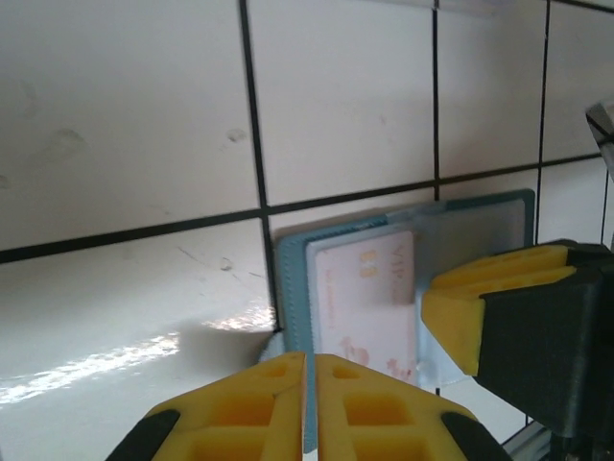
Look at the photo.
### Pixel (285, 389) and pixel (155, 271): how much farther off is the second one?
(A) 13 cm
(B) 6 cm
B

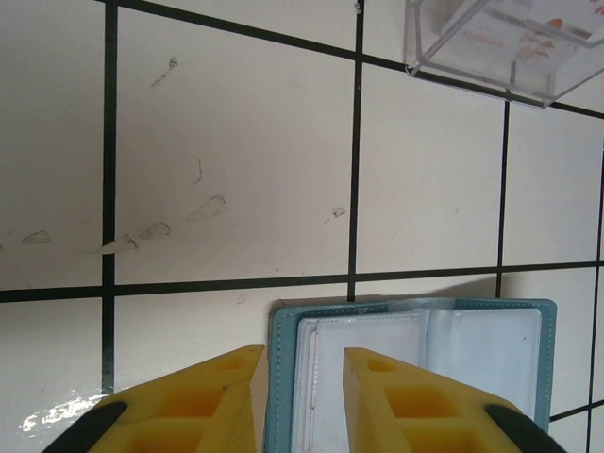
### Pixel (14, 143) and pixel (466, 212): how much farther off is the second one?
(A) 8 cm
(B) 17 cm
A

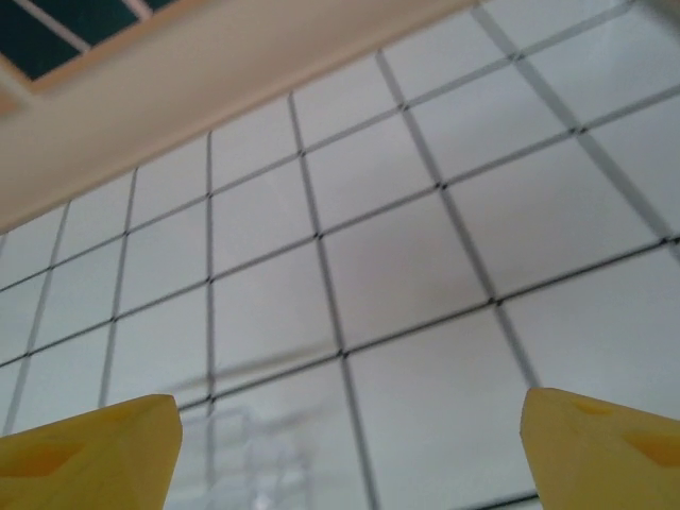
### Pixel (359, 292) and pixel (49, 419): how much farther off is the second one?
(A) 16 cm
(B) 7 cm
(C) 5 cm
(D) 10 cm
C

